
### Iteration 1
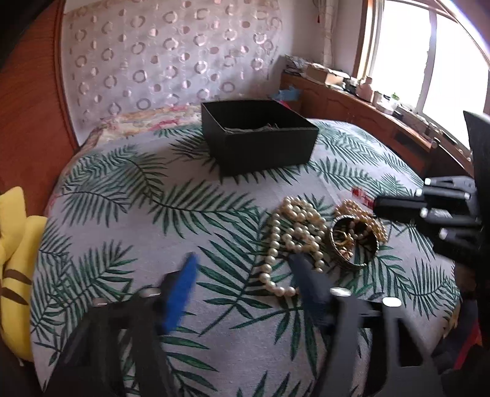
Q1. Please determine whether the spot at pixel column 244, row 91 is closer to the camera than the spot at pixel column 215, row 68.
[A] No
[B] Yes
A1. A


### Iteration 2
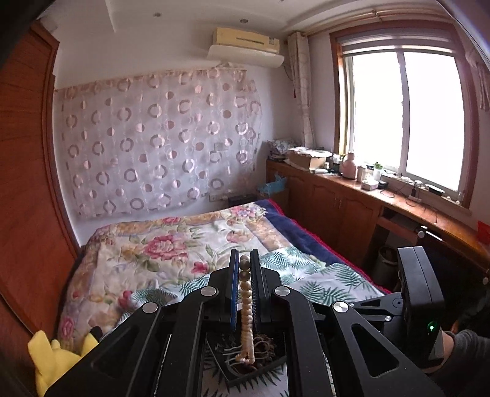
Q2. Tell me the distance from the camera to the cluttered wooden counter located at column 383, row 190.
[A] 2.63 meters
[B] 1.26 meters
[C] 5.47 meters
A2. B

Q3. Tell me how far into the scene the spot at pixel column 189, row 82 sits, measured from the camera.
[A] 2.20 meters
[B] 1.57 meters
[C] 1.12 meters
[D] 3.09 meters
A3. B

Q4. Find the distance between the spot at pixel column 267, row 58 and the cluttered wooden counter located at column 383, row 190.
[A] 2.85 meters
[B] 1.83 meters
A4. B


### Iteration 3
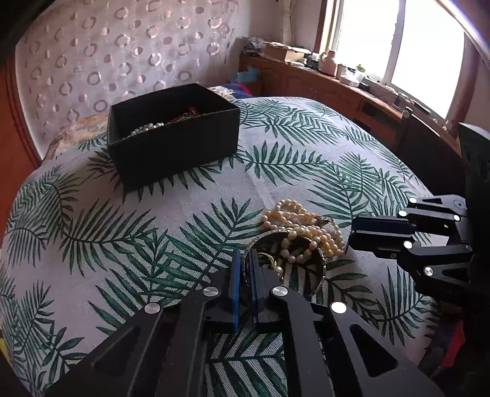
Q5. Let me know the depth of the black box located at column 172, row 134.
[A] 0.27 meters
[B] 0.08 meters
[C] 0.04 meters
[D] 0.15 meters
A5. D

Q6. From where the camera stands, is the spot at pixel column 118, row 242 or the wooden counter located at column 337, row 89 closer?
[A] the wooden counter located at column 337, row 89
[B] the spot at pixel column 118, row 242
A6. B

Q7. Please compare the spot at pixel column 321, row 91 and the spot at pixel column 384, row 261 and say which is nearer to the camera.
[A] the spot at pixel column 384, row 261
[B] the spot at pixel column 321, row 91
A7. A

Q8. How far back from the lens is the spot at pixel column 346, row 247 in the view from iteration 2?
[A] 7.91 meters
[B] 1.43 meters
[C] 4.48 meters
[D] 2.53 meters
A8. B

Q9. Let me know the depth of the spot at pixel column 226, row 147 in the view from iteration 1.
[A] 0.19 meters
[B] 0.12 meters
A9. A

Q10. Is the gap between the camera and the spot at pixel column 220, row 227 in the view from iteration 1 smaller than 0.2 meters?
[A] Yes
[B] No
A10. A

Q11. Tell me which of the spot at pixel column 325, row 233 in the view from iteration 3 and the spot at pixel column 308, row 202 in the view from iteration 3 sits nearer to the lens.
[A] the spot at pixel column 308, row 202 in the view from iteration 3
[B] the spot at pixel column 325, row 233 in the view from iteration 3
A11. B

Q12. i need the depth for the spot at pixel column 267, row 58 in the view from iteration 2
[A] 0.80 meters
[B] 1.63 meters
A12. B

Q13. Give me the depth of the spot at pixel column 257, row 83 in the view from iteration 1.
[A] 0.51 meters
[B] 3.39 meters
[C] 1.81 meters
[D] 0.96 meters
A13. C

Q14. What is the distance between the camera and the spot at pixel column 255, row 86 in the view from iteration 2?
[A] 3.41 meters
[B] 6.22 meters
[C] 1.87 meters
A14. C

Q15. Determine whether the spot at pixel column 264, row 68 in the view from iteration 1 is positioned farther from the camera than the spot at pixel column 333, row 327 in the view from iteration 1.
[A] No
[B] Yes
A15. B

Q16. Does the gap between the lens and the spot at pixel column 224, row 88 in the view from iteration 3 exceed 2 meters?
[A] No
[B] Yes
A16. A

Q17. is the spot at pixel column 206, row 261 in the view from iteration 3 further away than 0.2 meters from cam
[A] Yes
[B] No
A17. B

